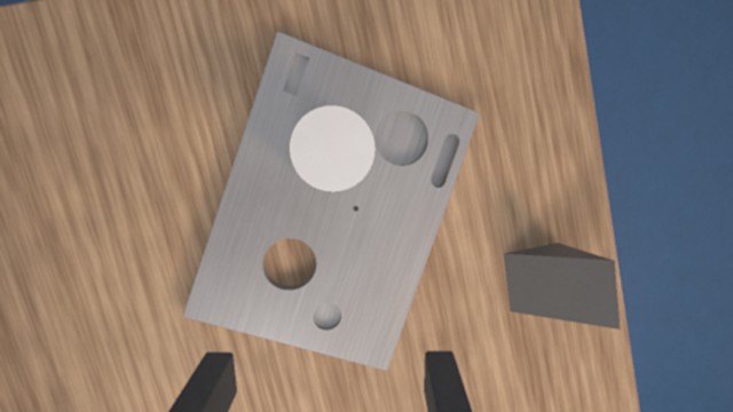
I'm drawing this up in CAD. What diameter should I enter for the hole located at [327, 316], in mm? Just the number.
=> 21
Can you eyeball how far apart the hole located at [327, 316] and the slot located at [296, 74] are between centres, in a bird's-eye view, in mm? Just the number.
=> 174
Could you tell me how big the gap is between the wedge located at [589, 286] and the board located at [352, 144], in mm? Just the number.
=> 63
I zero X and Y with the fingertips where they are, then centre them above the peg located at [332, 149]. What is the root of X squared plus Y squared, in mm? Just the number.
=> 78
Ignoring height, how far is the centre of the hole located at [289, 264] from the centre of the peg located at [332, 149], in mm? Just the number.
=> 85
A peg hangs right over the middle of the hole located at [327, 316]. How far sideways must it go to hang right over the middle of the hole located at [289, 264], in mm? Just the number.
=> 48
